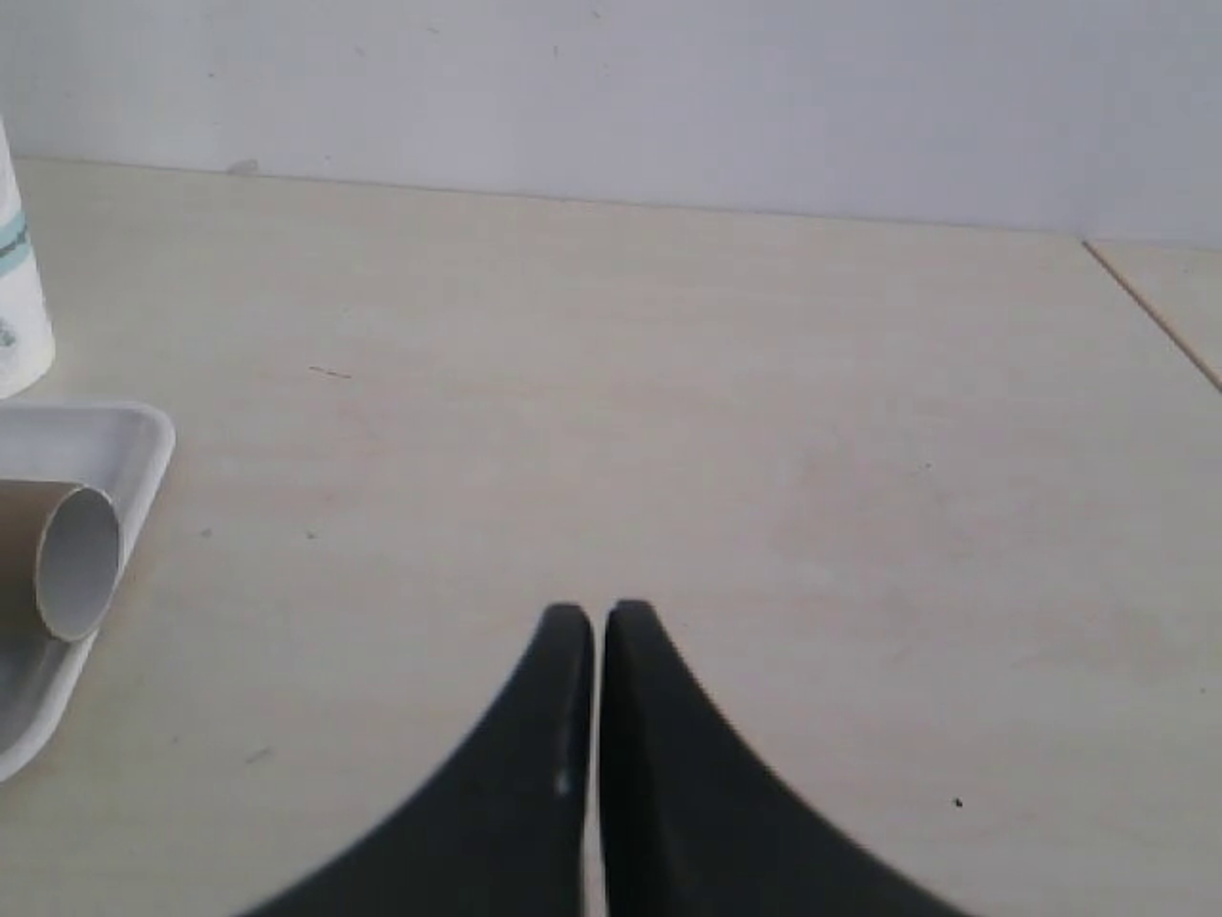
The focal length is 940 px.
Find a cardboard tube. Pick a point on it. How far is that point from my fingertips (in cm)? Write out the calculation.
Where the fingertips would meet: pixel (603, 671), depth ≈ 12.0 cm
Cardboard tube: pixel (62, 539), depth ≈ 30.8 cm
Forward = object depth - fingertip depth = 30.8 - 12.0 = 18.8 cm
Right of the fingertips ≈ -17.7 cm
Down from the fingertips ≈ 0.6 cm
Straight-line distance = sqrt(forward^2 + right^2 + down^2) = sqrt(18.8^2 + (-17.7)^2 + 0.6^2) = 25.8 cm
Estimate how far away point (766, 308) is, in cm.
56.6
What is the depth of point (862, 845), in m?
0.28
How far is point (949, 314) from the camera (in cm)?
57.8
